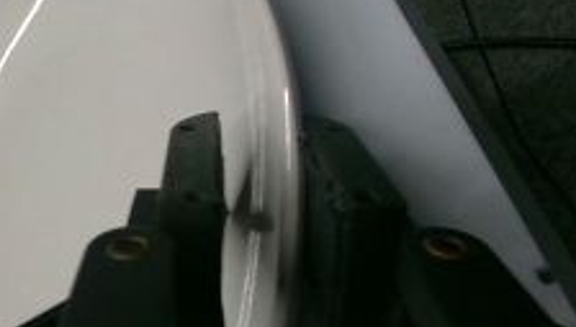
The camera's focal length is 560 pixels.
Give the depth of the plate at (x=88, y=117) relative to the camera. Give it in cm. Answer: About 16.8 cm from the camera.
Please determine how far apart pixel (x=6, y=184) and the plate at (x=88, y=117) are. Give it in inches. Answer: It's about 2.0 in.
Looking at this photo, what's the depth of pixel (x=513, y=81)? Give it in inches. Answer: Approximately 30.2 in.
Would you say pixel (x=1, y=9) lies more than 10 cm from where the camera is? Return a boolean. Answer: True
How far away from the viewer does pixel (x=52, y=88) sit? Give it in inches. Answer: It's about 7.2 in away.
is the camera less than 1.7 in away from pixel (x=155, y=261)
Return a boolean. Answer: False
